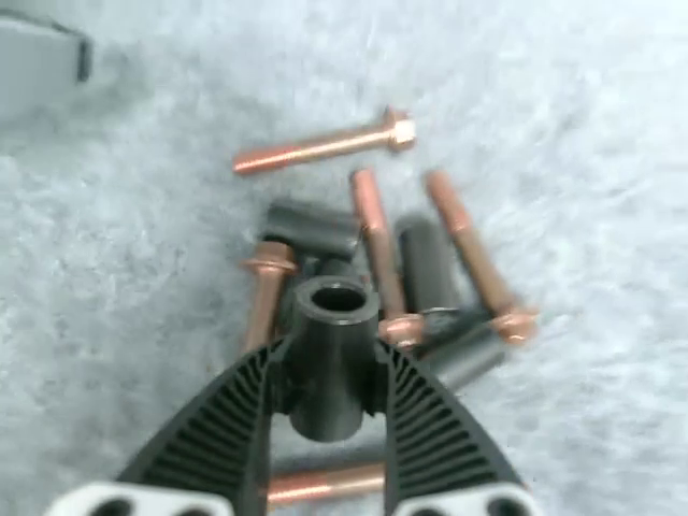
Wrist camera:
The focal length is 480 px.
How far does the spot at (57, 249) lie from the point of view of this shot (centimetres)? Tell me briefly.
18.3cm or so.
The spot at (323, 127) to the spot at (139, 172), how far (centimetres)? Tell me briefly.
Somewhere around 7.7cm.
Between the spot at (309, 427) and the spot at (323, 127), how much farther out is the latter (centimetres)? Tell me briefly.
Approximately 8.8cm.
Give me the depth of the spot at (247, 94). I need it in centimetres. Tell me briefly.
Looks like 21.2cm.
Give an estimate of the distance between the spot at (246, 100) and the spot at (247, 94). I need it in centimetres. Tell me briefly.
About 0.3cm, straight-line.
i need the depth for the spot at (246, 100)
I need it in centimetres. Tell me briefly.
About 21.1cm from the camera.
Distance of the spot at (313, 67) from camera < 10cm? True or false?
False
